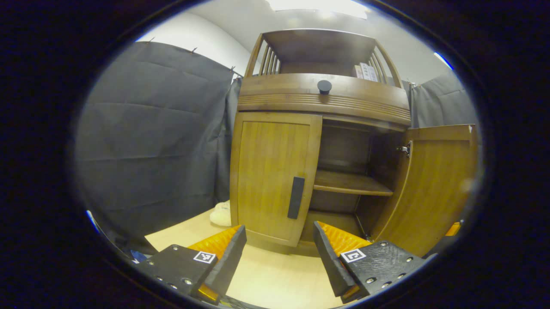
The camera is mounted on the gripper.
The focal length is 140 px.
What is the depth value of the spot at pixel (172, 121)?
about 0.782m

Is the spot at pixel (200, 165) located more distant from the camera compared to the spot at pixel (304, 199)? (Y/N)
Y

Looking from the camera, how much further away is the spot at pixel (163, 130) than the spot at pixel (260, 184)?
about 0.312m

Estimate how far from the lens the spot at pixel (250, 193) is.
about 0.425m

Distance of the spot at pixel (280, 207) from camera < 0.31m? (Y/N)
N

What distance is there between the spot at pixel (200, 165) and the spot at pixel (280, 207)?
about 0.931m

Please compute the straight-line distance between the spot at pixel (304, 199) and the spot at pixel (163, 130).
about 1.007m

